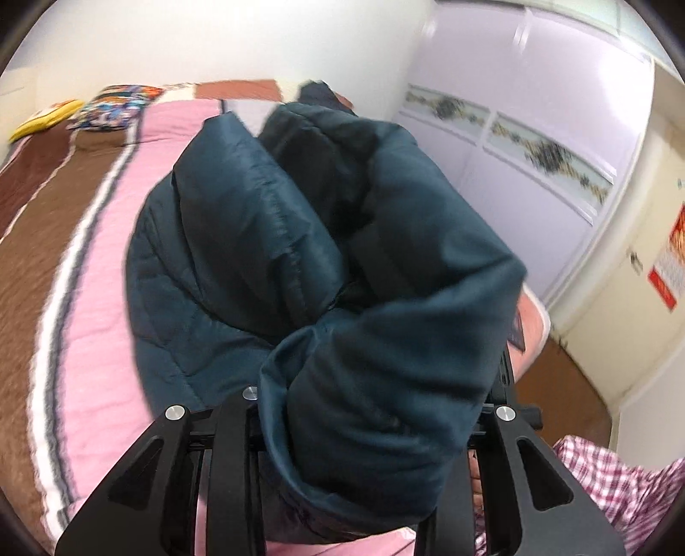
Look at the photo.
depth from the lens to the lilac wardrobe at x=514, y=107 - 99.2 cm
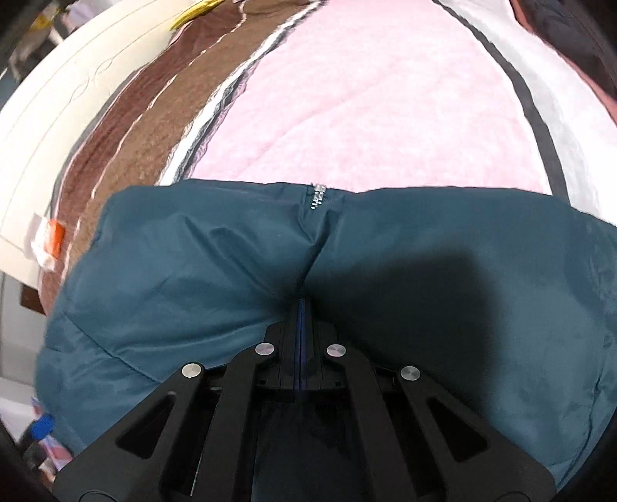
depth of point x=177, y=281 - 14.3 cm
